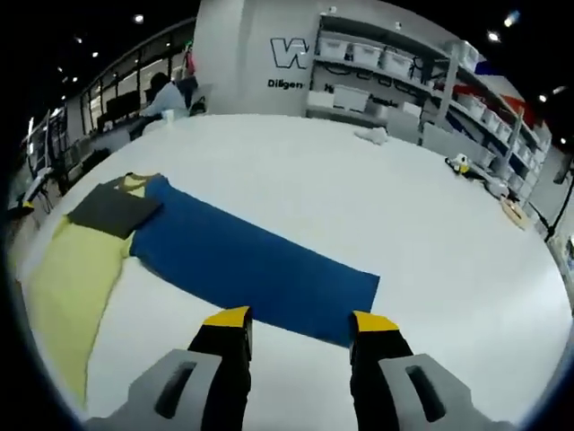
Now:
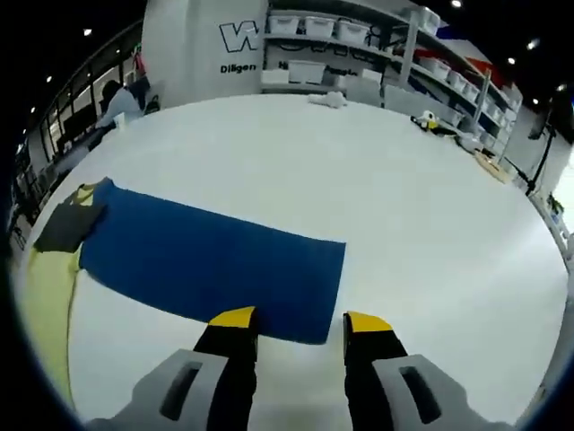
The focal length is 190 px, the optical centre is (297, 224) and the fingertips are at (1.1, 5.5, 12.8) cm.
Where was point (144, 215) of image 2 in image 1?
[200, 219]
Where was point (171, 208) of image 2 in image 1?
[224, 218]
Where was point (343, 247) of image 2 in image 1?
[377, 280]
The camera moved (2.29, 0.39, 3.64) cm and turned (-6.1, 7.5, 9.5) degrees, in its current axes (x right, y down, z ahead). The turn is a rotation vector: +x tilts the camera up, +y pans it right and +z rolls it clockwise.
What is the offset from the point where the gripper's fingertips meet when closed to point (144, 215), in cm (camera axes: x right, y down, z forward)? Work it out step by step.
Same point in image 1: (200, 219)
Lens distortion: too large to triangulate
Estimated depth ~ 17.4 cm
Right of the camera ~ -18.5 cm
Down from the camera ~ -1.2 cm
Offset = (right, down, depth) - fingertips = (-18.5, -1.2, 17.4) - (1.1, 5.5, 12.8) = (-19.6, -6.7, 4.6) cm
Between the fingers? no
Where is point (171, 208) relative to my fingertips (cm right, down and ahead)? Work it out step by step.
Same point in image 1: (224, 218)
Lens distortion: too large to triangulate
Estimated depth ~ 18.4 cm
Right of the camera ~ -14.6 cm
Down from the camera ~ -1.8 cm
Offset = (right, down, depth) - fingertips = (-14.6, -1.8, 18.4) - (1.1, 5.5, 12.8) = (-15.7, -7.3, 5.6) cm
Between the fingers? no
